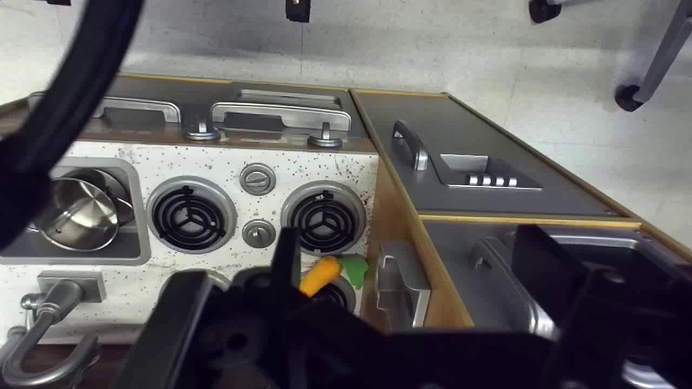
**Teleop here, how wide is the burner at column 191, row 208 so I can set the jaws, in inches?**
5.1in

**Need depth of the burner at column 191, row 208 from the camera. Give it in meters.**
0.604m

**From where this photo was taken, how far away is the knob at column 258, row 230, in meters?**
0.633m

